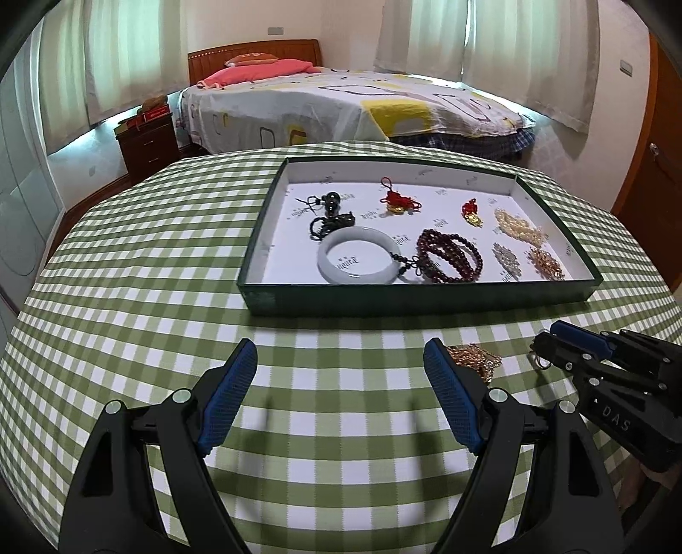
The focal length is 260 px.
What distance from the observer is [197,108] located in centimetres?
118.9

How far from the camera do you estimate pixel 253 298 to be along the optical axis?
0.533ft

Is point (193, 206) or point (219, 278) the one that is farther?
point (193, 206)

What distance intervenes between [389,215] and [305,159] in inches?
5.04

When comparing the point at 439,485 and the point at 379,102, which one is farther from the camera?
the point at 379,102

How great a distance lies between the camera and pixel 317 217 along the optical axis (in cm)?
26.4

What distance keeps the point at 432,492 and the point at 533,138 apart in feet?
6.125

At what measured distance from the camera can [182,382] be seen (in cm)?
14.1

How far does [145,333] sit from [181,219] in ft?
0.526

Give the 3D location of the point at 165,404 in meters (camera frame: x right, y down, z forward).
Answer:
(-0.057, 0.042, 0.063)

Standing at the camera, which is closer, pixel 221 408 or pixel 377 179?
pixel 221 408

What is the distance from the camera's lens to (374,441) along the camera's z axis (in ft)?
0.407

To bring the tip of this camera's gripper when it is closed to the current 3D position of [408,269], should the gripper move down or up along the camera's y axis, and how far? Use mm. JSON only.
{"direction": "up", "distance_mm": 39}

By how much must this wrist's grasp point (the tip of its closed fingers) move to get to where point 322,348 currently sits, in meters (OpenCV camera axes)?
(-0.012, 0.013, 0.035)

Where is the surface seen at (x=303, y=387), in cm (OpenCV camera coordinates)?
(-2.3, 6.7, 14.7)

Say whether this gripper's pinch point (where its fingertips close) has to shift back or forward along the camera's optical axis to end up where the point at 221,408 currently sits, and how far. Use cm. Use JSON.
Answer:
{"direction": "back", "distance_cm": 5.7}

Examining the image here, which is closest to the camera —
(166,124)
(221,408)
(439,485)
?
(221,408)

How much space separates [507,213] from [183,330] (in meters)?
0.365

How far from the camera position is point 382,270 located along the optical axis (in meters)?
0.198

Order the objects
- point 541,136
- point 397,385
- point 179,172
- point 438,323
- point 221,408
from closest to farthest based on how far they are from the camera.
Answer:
point 221,408 → point 397,385 → point 438,323 → point 179,172 → point 541,136

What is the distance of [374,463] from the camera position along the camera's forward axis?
0.376 feet

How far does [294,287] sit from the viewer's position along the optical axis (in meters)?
0.155

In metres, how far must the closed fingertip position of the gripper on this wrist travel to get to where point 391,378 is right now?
0.047

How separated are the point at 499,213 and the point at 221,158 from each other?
442mm

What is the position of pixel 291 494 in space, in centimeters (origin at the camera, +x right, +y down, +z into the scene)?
(-2.6, 11.6, 10.1)

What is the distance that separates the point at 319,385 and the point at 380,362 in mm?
41

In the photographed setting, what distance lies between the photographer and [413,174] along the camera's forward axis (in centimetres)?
31.5
